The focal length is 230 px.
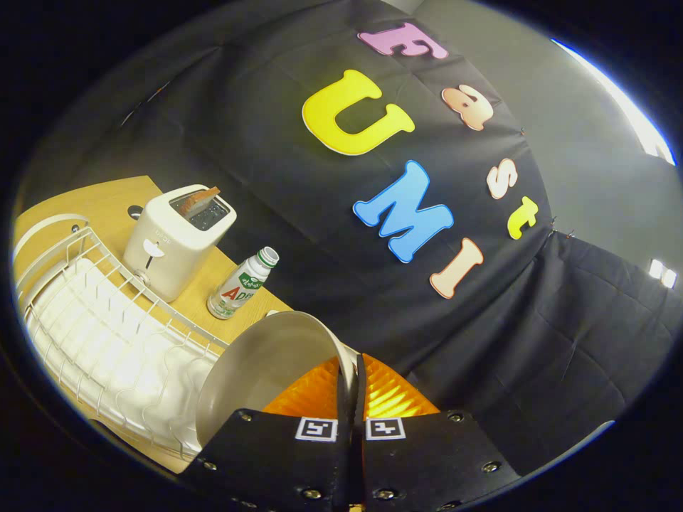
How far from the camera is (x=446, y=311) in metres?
0.971

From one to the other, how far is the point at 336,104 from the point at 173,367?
33.44 inches

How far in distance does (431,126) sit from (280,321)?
86.1 centimetres

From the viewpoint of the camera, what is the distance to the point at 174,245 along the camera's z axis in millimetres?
259

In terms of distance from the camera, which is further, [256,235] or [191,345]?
[256,235]

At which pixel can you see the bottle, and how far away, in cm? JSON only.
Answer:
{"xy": [241, 284], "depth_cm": 37.2}

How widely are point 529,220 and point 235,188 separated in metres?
1.345

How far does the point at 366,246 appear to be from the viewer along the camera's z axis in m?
0.824

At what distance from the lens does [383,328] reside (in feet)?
3.119

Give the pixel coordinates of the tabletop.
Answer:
[108, 198]

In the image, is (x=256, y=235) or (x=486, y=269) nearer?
(x=256, y=235)

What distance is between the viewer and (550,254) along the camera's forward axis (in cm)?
88.8

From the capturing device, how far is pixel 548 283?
2.684 ft

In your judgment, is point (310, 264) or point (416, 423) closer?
point (416, 423)

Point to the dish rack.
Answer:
(108, 321)

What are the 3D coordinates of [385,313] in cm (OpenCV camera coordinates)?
(18.5, 27.5, 93.9)

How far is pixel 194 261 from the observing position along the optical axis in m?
0.299

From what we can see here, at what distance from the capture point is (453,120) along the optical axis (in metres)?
0.673

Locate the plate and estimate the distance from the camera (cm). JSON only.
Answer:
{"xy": [265, 363], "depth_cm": 19.7}

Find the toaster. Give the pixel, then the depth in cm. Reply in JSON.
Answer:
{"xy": [176, 238], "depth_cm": 25.7}

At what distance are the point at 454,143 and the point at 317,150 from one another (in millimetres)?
519

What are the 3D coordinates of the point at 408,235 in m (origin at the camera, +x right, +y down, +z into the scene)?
(0.248, -0.088, 0.839)
